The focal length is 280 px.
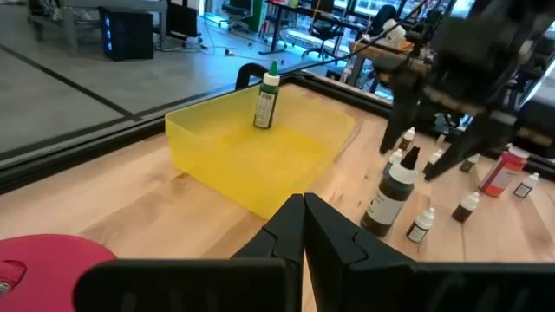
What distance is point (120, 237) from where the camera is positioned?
26.5 centimetres

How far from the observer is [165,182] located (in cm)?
34.2

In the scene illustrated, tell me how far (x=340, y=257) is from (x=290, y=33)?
4.951 m

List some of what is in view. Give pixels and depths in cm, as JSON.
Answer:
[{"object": "green bottle", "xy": [267, 97], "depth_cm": 48.6}]

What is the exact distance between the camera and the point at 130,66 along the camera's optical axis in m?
3.032

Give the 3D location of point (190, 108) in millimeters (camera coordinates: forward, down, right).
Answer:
(381, -68, -121)

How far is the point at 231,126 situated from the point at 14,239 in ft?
1.053

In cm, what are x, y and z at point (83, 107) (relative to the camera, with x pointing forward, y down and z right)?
(211.3, -39.4, -148.6)

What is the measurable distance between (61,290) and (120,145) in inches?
8.99

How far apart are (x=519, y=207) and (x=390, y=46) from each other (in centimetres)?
173.7

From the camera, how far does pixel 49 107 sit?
2.009 meters

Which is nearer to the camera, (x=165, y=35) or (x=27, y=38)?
(x=27, y=38)

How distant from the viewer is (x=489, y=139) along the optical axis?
0.251 m

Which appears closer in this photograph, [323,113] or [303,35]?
[323,113]

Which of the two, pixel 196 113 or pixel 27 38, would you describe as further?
pixel 27 38

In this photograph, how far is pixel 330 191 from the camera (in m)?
0.399

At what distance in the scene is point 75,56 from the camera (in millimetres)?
2933

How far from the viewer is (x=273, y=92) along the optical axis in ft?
1.588
